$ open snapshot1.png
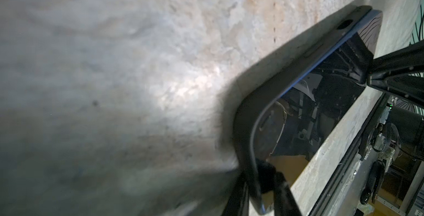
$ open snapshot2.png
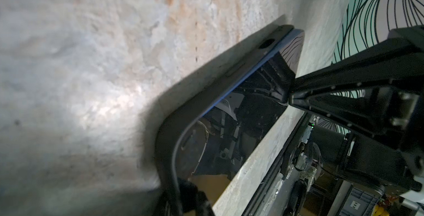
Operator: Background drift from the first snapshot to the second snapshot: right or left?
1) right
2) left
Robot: 2
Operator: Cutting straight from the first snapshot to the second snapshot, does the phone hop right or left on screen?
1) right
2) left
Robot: 2
